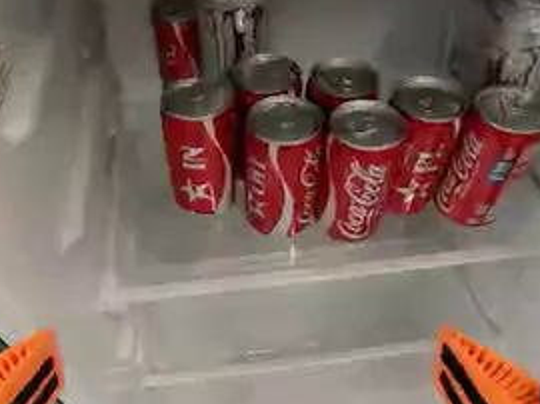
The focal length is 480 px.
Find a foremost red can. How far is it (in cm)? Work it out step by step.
Location: (507, 123)
Edges: (445, 215), (527, 92)
Size in the image = sqrt((527 - 445)**2 + (215 - 92)**2) = 148 px
Real size ~ 10.9 cm
Distance from the camera = focal length * real size / size in the image = 480 * 10.9 / 148 = 35.4 cm
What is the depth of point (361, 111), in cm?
34.2
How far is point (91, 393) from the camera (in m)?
0.324
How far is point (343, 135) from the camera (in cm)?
32.7
